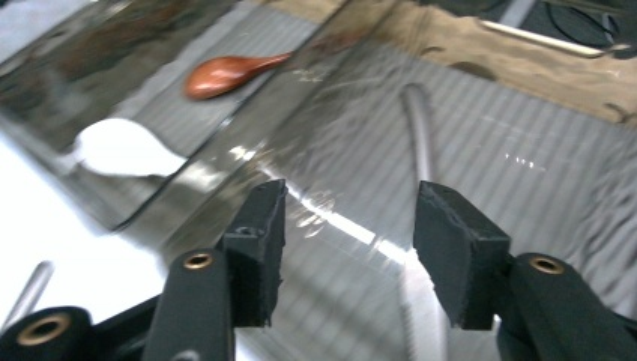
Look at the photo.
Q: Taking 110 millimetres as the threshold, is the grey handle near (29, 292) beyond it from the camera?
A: Yes.
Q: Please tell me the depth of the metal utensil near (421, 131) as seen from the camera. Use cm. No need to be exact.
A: 23 centimetres.
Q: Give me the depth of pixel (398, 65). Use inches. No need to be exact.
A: 11 inches.
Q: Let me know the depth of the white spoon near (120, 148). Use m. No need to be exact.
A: 0.24 metres.
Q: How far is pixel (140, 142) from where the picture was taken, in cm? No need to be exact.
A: 25 centimetres.
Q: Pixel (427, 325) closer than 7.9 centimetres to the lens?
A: No.
